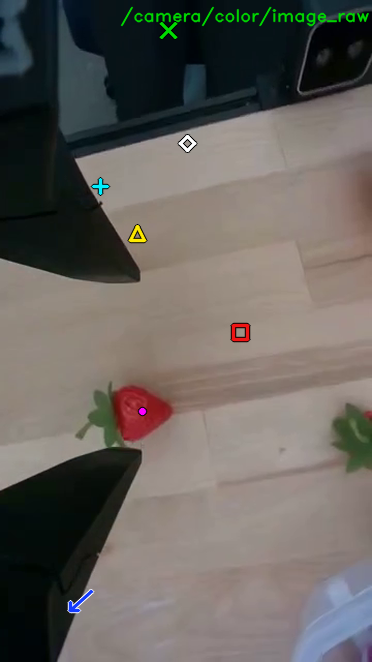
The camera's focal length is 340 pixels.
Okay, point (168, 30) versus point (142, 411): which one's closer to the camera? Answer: point (142, 411)
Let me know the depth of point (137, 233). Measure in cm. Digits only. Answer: 22.2
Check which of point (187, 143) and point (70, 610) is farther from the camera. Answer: point (187, 143)
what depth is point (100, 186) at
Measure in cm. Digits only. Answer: 22.9
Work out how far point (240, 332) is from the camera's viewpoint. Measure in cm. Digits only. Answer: 20.8
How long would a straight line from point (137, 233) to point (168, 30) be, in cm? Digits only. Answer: 53.5
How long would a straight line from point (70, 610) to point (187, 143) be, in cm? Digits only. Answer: 24.4
